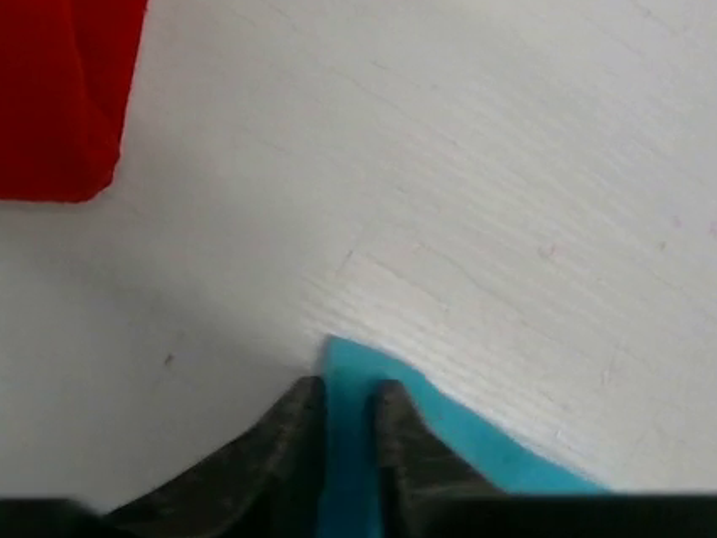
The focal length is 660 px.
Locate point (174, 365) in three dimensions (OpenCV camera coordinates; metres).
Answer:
(-0.040, 0.021, 0.146)

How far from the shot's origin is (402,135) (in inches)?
6.26

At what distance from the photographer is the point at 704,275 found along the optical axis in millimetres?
170

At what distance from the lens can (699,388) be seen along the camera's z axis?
167mm

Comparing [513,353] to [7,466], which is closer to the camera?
[7,466]

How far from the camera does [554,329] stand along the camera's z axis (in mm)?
161

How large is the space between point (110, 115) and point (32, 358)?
0.177 feet

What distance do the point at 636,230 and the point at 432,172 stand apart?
5.5 centimetres

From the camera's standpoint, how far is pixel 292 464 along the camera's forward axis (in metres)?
0.111

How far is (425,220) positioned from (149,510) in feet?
0.329

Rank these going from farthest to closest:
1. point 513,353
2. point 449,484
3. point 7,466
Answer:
point 513,353, point 7,466, point 449,484

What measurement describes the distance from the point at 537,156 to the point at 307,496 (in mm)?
98

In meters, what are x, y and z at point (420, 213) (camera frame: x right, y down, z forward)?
(0.015, -0.013, 0.158)

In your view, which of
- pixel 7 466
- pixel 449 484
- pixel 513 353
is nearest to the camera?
pixel 449 484

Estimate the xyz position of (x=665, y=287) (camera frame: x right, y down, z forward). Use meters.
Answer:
(0.079, 0.005, 0.167)

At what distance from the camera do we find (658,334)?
0.545 ft

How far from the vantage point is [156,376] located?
0.475ft

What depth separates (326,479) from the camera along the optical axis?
143 millimetres

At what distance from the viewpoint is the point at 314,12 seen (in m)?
0.158

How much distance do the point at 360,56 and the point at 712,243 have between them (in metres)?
0.102

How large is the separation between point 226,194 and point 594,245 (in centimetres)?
9.0

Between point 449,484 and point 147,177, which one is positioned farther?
point 147,177

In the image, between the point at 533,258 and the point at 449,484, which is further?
the point at 533,258
